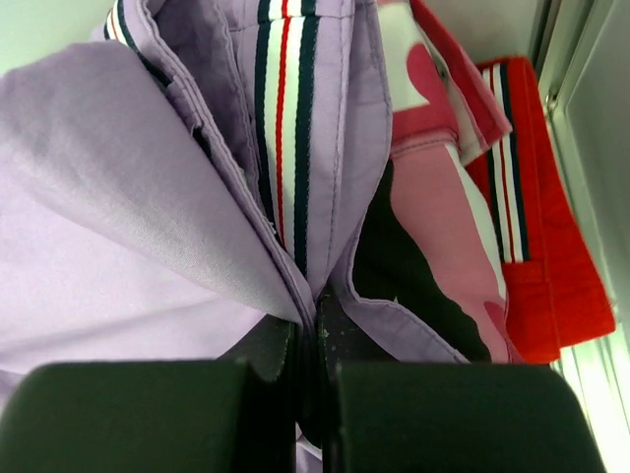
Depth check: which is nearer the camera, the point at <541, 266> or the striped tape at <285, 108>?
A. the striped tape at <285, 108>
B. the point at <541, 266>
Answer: A. the striped tape at <285, 108>
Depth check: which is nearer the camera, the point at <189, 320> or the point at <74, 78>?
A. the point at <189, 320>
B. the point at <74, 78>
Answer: B. the point at <74, 78>
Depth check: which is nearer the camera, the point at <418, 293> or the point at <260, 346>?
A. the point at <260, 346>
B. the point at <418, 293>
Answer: A. the point at <260, 346>
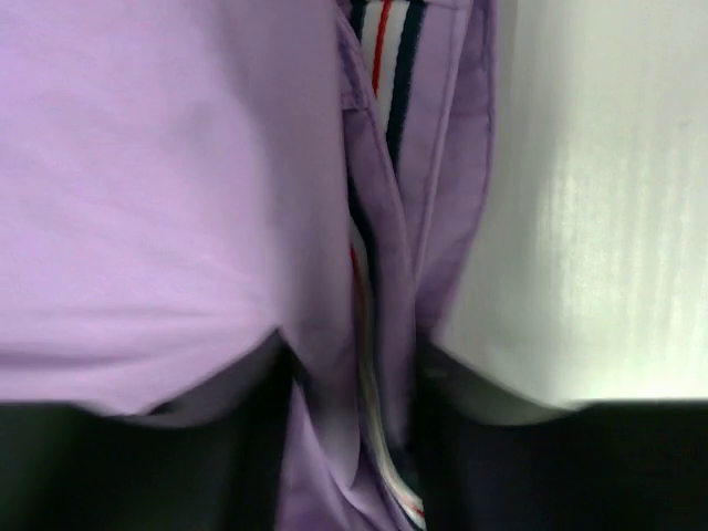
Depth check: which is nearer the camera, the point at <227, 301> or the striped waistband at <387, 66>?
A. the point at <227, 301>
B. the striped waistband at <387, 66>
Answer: B. the striped waistband at <387, 66>
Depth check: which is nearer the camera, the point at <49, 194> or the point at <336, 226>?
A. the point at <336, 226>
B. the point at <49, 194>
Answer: A. the point at <336, 226>
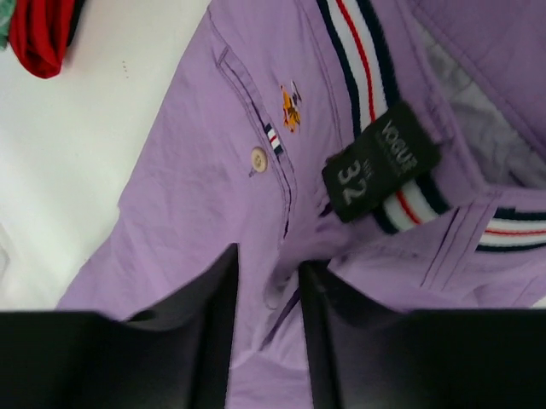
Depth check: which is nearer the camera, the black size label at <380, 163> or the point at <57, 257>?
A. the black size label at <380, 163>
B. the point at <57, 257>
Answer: A. the black size label at <380, 163>
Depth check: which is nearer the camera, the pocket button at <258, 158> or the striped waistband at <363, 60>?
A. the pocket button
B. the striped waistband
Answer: B. the striped waistband
